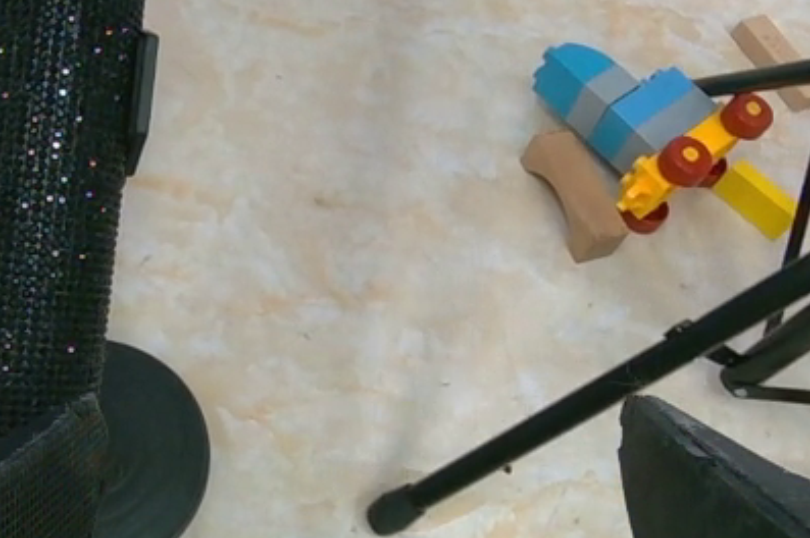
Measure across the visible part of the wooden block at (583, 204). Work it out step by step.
True size ≈ 7.8 cm
Opposite edges: (545, 133), (609, 251)
Size in the image = sqrt((609 - 545)^2 + (251 - 133)^2) = 134 px
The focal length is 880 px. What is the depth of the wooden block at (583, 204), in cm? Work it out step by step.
Depth = focal length * true size / size in the image = 880 * 7.8 / 134 = 51.2 cm
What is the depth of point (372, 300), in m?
0.46
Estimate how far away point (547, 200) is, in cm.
51.9
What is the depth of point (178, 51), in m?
0.52
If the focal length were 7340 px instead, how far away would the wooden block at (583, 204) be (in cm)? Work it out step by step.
Depth = focal length * true size / size in the image = 7340 * 7.8 / 134 = 427.3 cm
